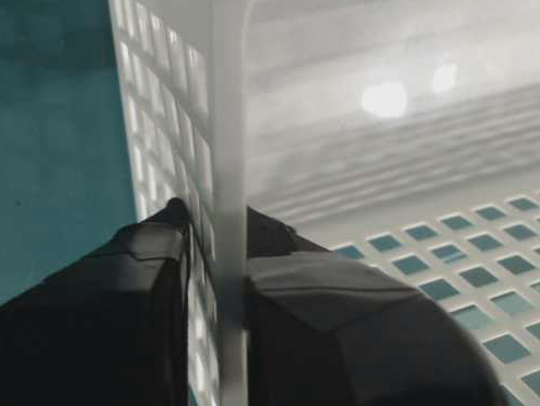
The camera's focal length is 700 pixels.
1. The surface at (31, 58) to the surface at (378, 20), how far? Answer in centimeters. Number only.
11.2
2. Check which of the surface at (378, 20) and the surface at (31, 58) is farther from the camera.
surface at (378, 20)
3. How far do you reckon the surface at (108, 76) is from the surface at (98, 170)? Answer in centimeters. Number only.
3.1
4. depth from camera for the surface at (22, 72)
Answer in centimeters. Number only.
20.0
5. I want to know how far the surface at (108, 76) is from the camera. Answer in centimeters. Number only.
21.2
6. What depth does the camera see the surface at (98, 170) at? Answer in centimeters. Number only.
22.2
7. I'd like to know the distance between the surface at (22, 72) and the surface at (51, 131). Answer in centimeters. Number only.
2.0
